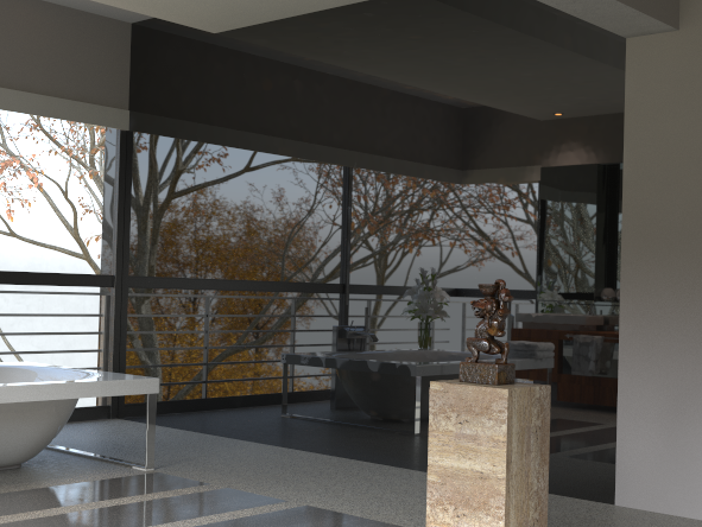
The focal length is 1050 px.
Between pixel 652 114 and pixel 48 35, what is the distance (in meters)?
4.28

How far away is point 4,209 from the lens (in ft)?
29.1

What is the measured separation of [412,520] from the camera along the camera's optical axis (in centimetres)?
472

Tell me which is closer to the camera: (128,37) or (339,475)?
(339,475)

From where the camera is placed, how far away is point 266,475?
570 cm

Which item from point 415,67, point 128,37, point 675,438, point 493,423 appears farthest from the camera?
point 128,37

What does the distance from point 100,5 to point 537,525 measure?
17.0 ft

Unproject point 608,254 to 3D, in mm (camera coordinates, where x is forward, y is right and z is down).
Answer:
(5344, 1282, -44)

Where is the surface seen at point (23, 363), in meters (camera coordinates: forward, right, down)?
(6.40, -2.03, 0.62)

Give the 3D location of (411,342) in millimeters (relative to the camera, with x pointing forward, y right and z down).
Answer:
(6106, 347, 456)

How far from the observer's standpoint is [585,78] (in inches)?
215

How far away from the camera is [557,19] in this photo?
220 inches

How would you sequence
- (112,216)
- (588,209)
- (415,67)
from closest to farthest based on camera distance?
1. (588,209)
2. (415,67)
3. (112,216)

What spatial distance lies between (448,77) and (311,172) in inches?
44.6

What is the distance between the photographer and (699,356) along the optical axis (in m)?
5.03

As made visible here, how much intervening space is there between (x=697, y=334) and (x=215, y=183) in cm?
349

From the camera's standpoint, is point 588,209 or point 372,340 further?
point 372,340

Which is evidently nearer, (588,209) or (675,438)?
(675,438)

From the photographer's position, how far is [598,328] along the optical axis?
211 inches

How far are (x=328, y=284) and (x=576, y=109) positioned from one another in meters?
1.90

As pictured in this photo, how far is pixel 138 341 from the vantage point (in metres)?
7.72

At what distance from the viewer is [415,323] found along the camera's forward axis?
6.10 meters

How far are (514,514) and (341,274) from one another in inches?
117
